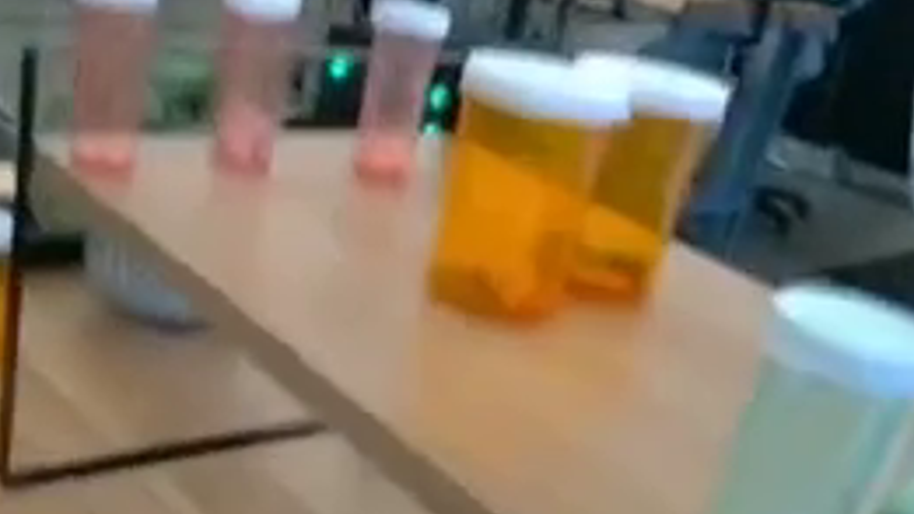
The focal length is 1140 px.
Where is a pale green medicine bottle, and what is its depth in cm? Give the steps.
Location: (852, 351)
Edges: (737, 436), (874, 499)
Size in pixels = √((874 − 737)² + (499 − 436)²) = 151 px
Physical size ≈ 2.4 cm
Depth = focal length × physical size / size in pixels = 1140 × 2.4 / 151 = 18.1 cm
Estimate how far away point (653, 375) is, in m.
0.301
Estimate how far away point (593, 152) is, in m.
0.304
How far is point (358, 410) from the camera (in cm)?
26.5
